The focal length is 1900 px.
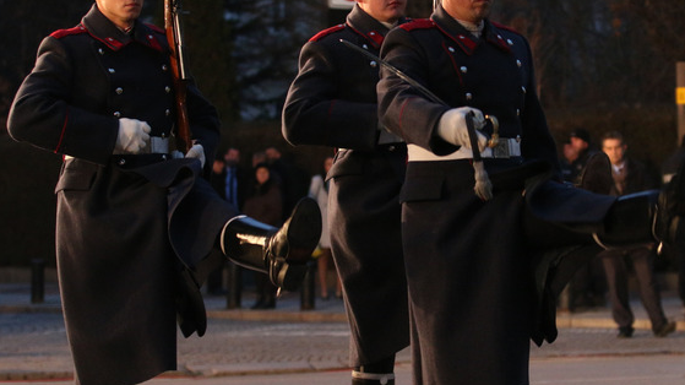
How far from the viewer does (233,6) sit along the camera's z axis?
135ft

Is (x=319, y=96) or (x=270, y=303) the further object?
(x=270, y=303)

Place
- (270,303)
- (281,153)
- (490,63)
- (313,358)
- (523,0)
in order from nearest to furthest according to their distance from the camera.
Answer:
(490,63) < (313,358) < (270,303) < (281,153) < (523,0)

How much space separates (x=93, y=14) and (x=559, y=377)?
686 centimetres

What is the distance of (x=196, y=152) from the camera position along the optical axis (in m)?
7.13

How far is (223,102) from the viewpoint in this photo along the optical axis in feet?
111

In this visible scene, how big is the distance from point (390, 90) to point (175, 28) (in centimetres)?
118

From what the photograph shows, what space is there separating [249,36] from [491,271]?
1422 inches

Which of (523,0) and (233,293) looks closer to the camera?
(233,293)

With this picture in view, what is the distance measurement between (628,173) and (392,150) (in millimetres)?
10738

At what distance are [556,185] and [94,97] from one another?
1.87m

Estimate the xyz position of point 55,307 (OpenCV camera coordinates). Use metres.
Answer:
(-3.67, 1.47, 24.56)

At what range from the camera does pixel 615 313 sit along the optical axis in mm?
17279

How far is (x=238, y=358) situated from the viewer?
51.9 feet

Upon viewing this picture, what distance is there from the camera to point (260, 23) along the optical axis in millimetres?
41553

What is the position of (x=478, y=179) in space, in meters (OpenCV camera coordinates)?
(0.44, -0.04, 6.21)

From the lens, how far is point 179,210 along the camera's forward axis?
6.85 meters

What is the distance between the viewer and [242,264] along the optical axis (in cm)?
653

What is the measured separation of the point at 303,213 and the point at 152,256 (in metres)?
0.95

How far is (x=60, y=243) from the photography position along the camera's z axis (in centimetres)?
708

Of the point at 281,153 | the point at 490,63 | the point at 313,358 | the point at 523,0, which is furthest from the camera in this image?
the point at 523,0

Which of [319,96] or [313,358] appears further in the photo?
[313,358]

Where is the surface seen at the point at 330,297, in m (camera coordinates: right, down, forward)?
(-0.16, 1.36, 24.77)
